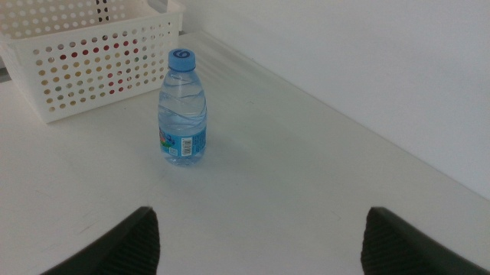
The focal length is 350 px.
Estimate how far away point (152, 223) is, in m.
0.112
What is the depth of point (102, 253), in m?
0.085
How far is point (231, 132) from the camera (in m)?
0.568
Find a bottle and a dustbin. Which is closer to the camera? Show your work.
Bottle: pixel (182, 107), depth ≈ 42.8 cm
Dustbin: pixel (91, 53), depth ≈ 49.9 cm
Comparison: 42.8 < 49.9
Closer to the camera: bottle
